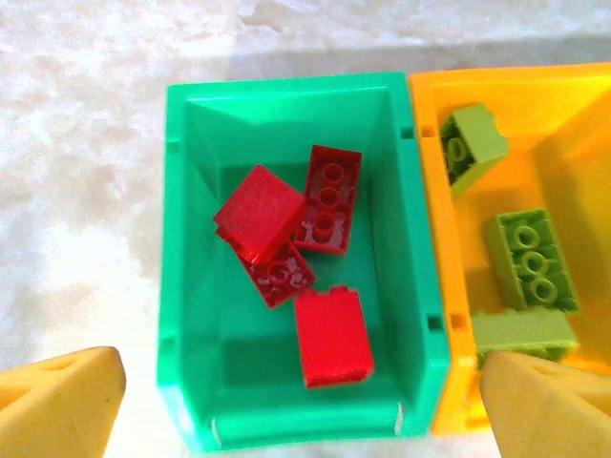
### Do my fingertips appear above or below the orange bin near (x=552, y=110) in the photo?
Below.

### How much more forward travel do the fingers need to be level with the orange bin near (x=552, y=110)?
6.0 in.

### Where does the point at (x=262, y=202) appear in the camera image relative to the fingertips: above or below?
Above.

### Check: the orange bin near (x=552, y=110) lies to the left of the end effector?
No.

